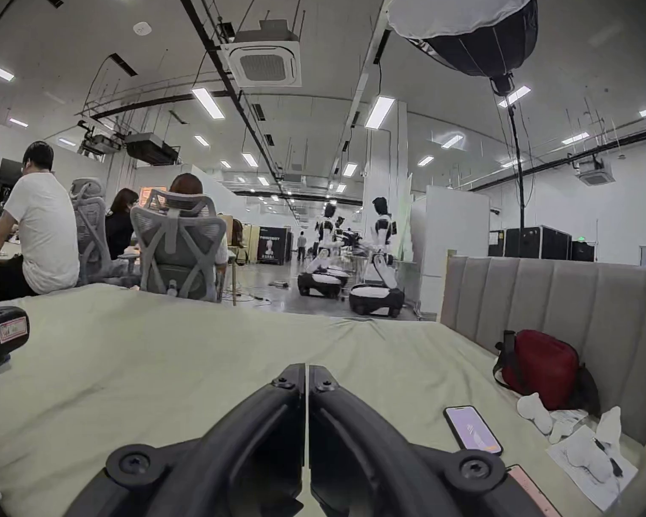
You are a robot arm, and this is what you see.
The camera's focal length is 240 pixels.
farther one between point (390,256) and point (368,187) ... point (368,187)
farther one between point (468,303) and point (223,127) ... point (223,127)
farther one between point (178,232) and point (263,55) ... point (263,55)
point (195,209) depth (feet) ... 3.4
